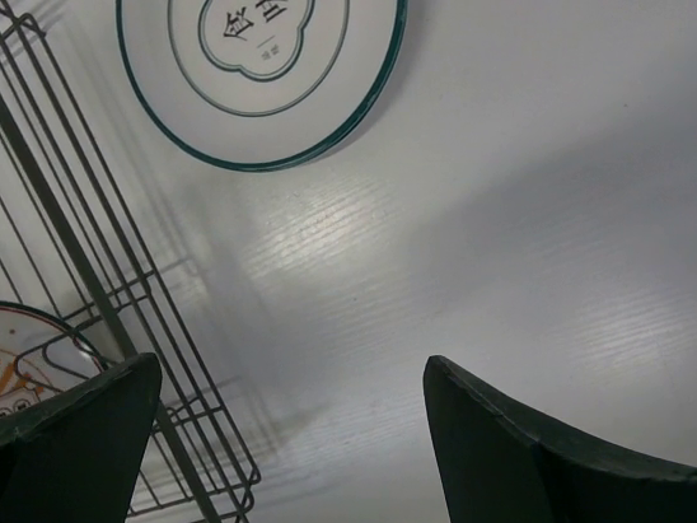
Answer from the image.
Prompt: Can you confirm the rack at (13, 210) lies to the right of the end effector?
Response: No.

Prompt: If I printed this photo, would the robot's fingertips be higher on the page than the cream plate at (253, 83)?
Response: No.

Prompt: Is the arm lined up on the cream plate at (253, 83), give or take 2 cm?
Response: No.

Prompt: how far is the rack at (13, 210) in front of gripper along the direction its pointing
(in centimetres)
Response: 22.9 cm.

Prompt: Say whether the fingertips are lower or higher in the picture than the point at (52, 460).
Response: Higher.

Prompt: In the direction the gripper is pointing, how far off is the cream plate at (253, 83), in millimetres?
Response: 228 mm.

